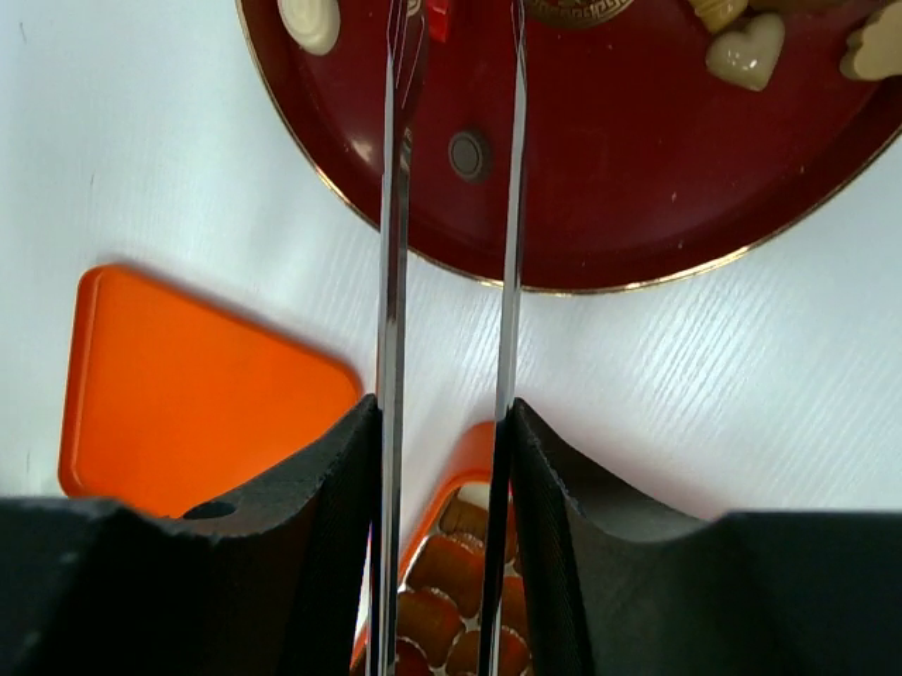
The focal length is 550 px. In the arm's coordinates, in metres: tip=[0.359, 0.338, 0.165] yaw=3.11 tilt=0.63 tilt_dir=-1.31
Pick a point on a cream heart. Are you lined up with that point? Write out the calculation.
Cream heart: at (743, 57)
Going straight down, the gripper lands at: (506, 298)
Offset right in the image ~ 0.096 m
Offset up in the image ~ 0.110 m
Image right, in the arm's axes = (cos(yaw), sin(yaw)) = (cos(3.11), sin(3.11)) = (-1.000, 0.032)
Image up, in the arm's axes = (-sin(yaw), cos(yaw)) = (-0.032, -1.000)
Move = offset right * image right + offset up * image up = 0.096 * (-1.000, 0.032) + 0.110 * (-0.032, -1.000) = (-0.100, -0.107) m
Goal = tip + move = (0.359, 0.338) + (-0.100, -0.107) = (0.259, 0.231) m
Length of the move = sqrt((-0.100)**2 + (-0.107)**2) = 0.146 m
Lined up (within 0.02 m)? 0.146 >= 0.02, so no
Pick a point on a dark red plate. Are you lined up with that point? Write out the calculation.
Dark red plate: at (665, 168)
Going straight down, the gripper lands at: (506, 298)
Offset right in the image ~ 0.072 m
Offset up in the image ~ 0.066 m
Image right, in the arm's axes = (cos(yaw), sin(yaw)) = (cos(3.11), sin(3.11)) = (-1.000, 0.032)
Image up, in the arm's axes = (-sin(yaw), cos(yaw)) = (-0.032, -1.000)
Move = offset right * image right + offset up * image up = 0.072 * (-1.000, 0.032) + 0.066 * (-0.032, -1.000) = (-0.074, -0.064) m
Goal = tip + move = (0.359, 0.338) + (-0.074, -0.064) = (0.285, 0.274) m
Length of the move = sqrt((-0.074)**2 + (-0.064)**2) = 0.098 m
Lined up (within 0.02 m)? 0.098 >= 0.02, so no
